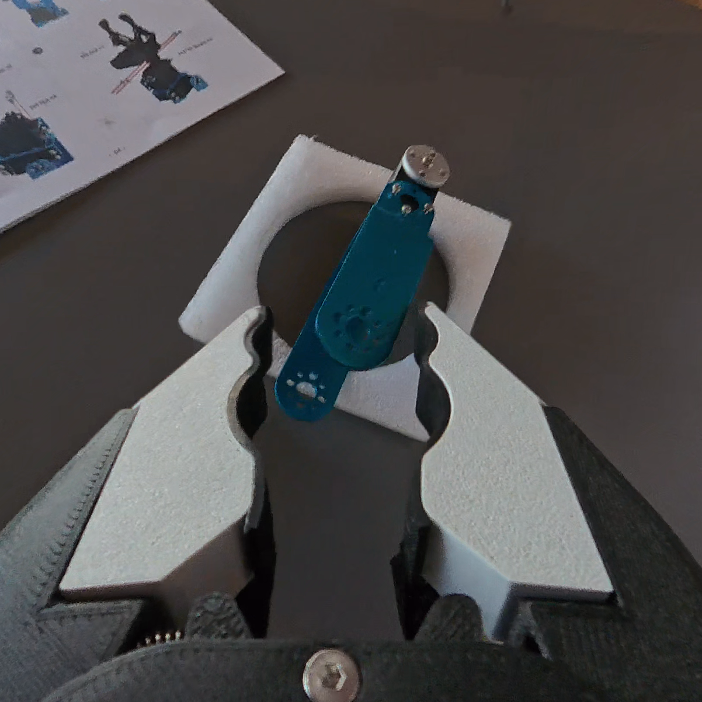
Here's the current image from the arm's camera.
The distance between the camera and the surface at (701,599) comes out to 6 cm.
The surface at (277,81) lies at a distance from the surface at (701,599) of about 29 cm.
From the viewpoint of this photo, the surface at (52,129) is 24 cm away.
Measured in 3D, the distance from the surface at (115,121) to the surface at (550,198) is 24 cm.
